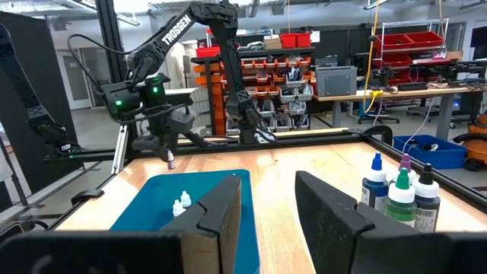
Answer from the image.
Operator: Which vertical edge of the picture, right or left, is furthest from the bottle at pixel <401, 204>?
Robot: left
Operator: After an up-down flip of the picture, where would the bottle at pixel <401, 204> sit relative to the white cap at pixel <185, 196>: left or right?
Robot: right
